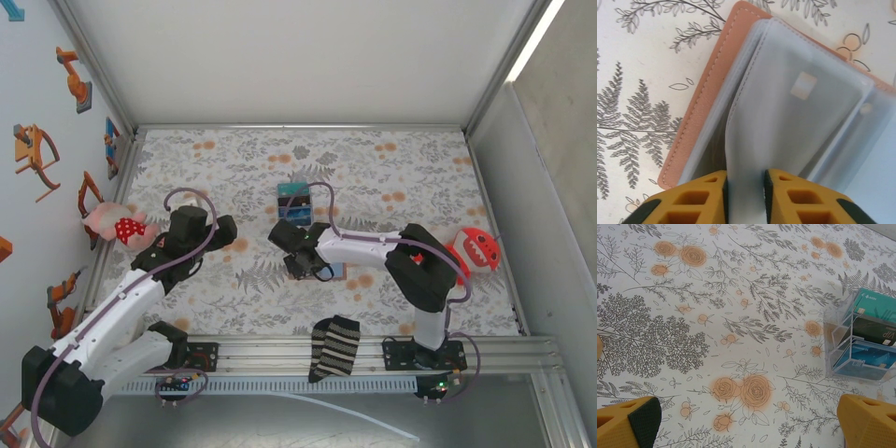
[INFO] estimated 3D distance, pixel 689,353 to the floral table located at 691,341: 16 millimeters
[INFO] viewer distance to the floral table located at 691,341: 240 millimeters
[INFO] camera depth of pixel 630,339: 220 millimeters
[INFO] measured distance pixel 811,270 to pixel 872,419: 328 millimeters
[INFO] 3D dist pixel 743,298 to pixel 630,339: 162 millimeters
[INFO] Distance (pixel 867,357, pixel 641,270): 344 millimeters
